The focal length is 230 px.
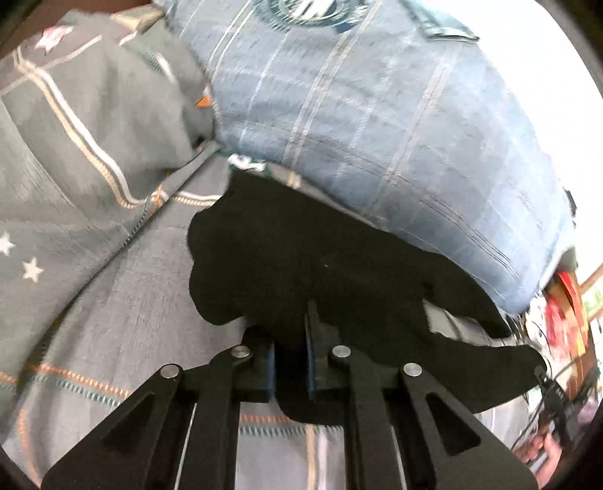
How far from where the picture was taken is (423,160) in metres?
0.315

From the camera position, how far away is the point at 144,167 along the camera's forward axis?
188 mm

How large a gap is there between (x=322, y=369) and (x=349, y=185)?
1.041 ft

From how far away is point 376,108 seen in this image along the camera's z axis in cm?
28.1

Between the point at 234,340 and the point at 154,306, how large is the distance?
0.221 feet

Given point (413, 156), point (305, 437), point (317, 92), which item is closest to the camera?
point (305, 437)

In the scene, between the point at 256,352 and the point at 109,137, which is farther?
the point at 109,137

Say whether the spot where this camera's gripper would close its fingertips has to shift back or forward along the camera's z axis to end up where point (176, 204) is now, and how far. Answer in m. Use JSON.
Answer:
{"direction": "forward", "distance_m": 0.090}

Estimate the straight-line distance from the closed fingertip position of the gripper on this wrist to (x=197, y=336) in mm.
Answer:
79

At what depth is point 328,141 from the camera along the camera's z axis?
1.013 feet

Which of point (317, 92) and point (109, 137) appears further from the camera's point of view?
point (317, 92)

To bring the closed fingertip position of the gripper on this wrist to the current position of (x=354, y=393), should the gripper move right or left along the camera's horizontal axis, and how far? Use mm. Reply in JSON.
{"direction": "right", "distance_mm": 19}

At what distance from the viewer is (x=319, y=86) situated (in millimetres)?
270

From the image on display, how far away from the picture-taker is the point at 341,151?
1.036 ft

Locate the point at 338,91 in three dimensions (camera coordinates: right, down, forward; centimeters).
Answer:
(6.7, -21.9, 27.2)

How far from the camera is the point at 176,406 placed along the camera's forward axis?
0.053m

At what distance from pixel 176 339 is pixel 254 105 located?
303mm

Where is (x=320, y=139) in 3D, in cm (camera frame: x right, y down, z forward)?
(4.3, -15.4, 30.8)

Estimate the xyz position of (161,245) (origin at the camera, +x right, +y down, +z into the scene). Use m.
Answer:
(-0.115, -0.001, 0.184)

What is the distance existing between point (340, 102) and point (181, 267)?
29.4 centimetres

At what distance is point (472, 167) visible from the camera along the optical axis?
0.312 meters

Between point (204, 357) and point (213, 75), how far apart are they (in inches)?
13.75

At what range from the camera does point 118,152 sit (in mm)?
154

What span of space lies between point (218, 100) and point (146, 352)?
1.068 feet

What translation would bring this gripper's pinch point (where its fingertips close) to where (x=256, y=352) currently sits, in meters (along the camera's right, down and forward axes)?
(-0.014, 0.007, -0.047)

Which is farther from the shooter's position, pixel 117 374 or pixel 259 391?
pixel 117 374

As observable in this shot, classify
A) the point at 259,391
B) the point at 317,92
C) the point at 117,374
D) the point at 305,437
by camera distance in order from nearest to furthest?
the point at 259,391, the point at 117,374, the point at 305,437, the point at 317,92
